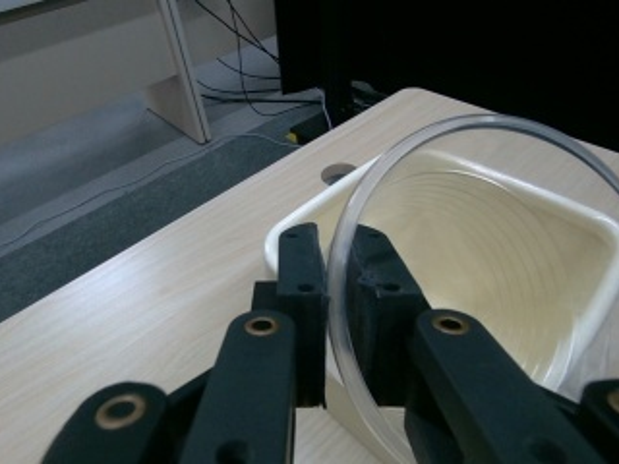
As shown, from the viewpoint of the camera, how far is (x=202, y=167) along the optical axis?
1753 mm

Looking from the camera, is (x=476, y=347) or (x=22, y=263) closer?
(x=476, y=347)

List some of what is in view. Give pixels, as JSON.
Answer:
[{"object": "clear plastic cup", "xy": [507, 281]}]

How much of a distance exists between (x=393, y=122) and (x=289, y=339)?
57.4 centimetres

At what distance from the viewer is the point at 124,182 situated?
171.1 cm

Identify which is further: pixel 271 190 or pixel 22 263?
pixel 22 263

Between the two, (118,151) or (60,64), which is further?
(118,151)

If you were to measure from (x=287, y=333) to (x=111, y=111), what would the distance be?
8.061ft

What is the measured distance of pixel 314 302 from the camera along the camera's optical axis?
8.1cm

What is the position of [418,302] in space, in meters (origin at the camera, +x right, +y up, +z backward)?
(0.021, -0.013, -0.080)

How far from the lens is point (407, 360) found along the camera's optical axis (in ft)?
0.267

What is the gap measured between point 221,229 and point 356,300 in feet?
1.310

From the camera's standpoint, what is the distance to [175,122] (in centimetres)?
197.9

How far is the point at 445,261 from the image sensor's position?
338mm

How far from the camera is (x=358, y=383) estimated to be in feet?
0.279

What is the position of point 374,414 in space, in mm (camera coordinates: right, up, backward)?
(13, -36, -83)

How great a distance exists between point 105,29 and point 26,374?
138.9 centimetres

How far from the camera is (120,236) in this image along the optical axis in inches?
58.19
